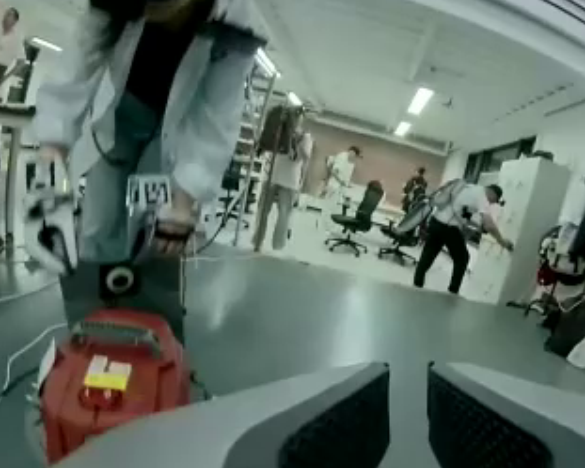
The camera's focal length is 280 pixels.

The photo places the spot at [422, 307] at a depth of 1.8 metres.
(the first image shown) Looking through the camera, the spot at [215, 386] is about 1.0 metres away.
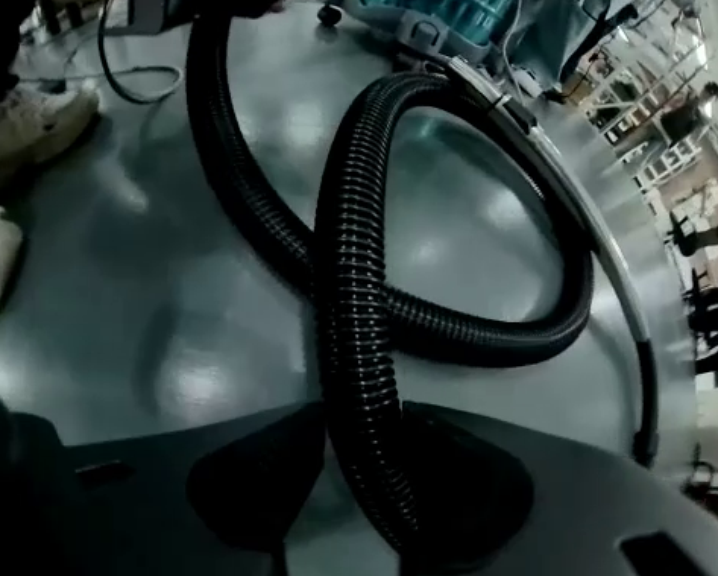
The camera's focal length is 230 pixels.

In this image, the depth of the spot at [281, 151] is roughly 0.2 metres.
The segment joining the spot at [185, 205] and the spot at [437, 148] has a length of 0.3 metres.
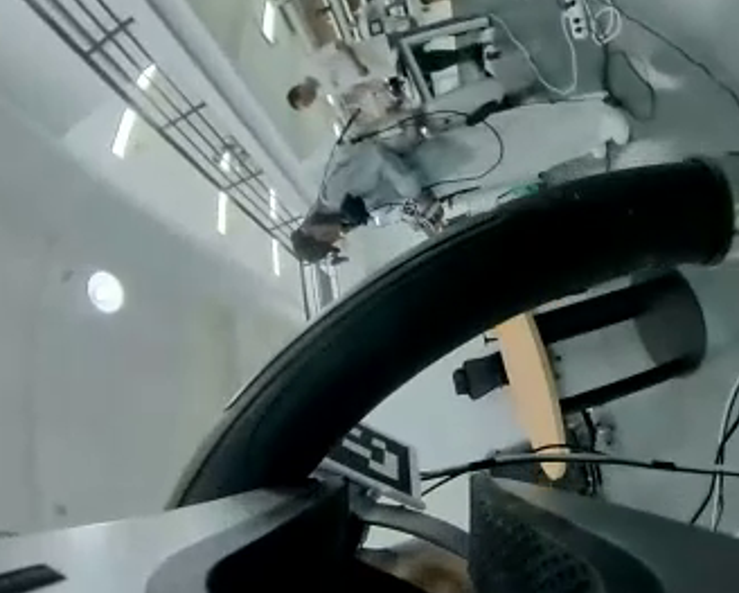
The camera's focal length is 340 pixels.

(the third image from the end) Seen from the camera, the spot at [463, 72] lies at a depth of 2.8 metres.
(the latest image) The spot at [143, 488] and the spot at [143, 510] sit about 0.3 metres from each other.
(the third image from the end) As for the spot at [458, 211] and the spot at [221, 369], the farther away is the spot at [458, 211].
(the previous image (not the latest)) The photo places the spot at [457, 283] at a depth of 0.2 metres.
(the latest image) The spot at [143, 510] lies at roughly 3.8 metres from the camera.
